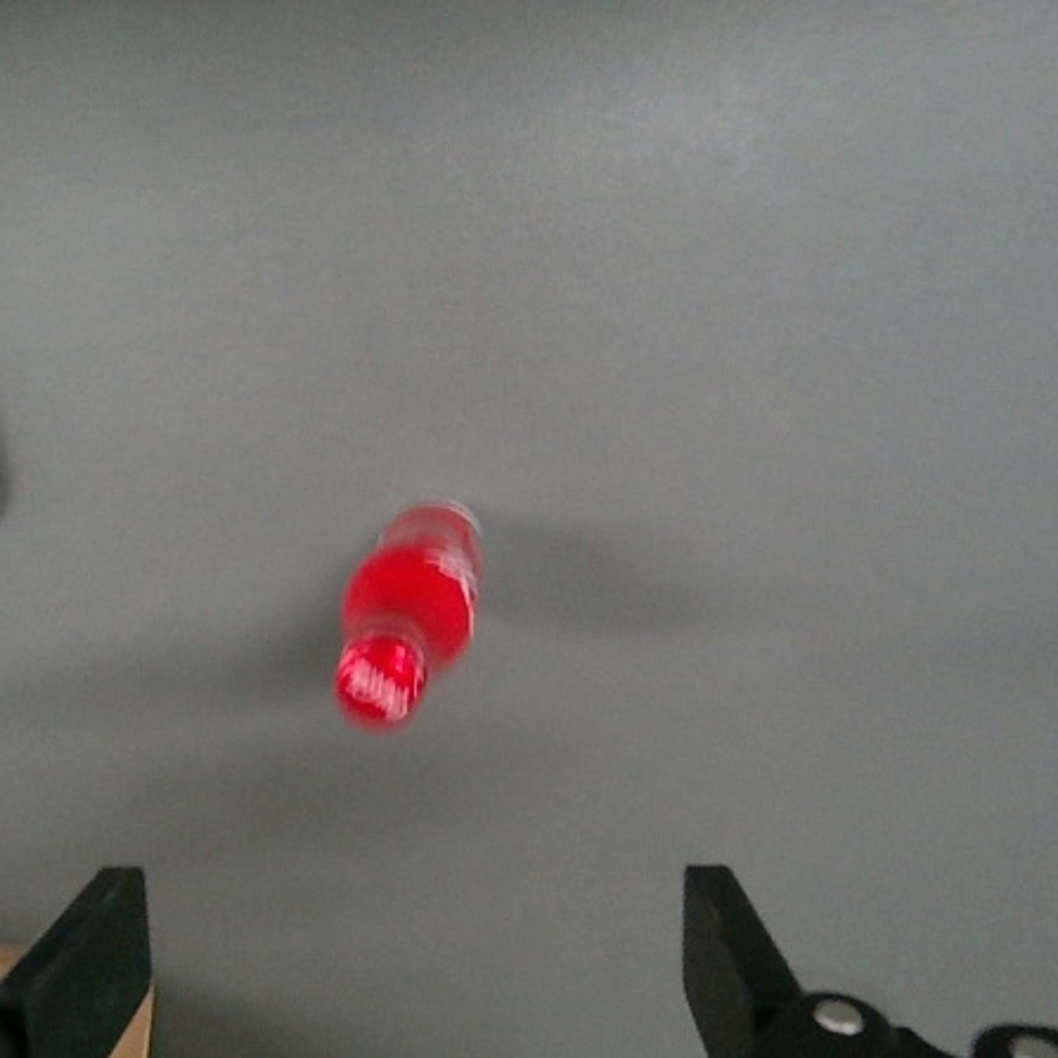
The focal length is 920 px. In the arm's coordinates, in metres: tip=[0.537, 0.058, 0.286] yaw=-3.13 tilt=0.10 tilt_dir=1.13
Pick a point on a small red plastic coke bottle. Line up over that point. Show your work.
Small red plastic coke bottle: pixel (413, 597)
Going straight down, the gripper lands at: (457, 619)
Error right in the picture ≈ -0.014 m
Error up in the picture ≈ 0.010 m
Picture right, in the arm's axes = (cos(yaw), sin(yaw)) = (cos(-3.13), sin(-3.13)) = (-1.000, -0.012)
Picture up, in the arm's axes = (-sin(yaw), cos(yaw)) = (0.012, -1.000)
Move = error right × picture right + error up × picture up = -0.014 × (-1.000, -0.012) + 0.010 × (0.012, -1.000) = (0.014, -0.010) m
Target = tip + move = (0.537, 0.058) + (0.014, -0.010) = (0.551, 0.048) m
Length of the move = √(0.014² + (-0.010)²) = 0.017 m
Lined up before the move (within 0.02 m)? 0.017 < 0.02, so yes
